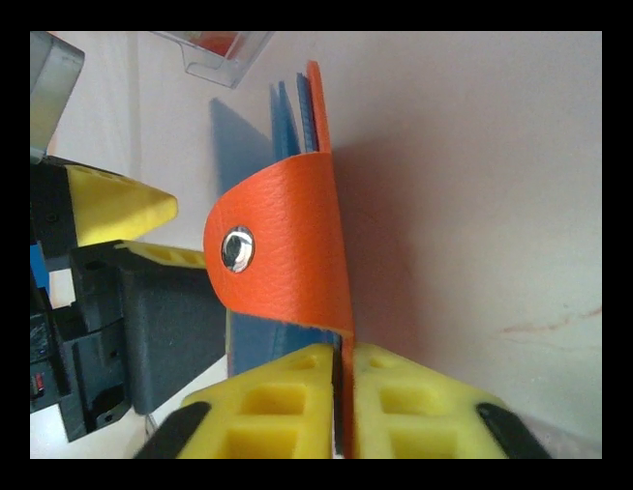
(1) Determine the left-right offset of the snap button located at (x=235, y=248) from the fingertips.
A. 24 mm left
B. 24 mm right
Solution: A
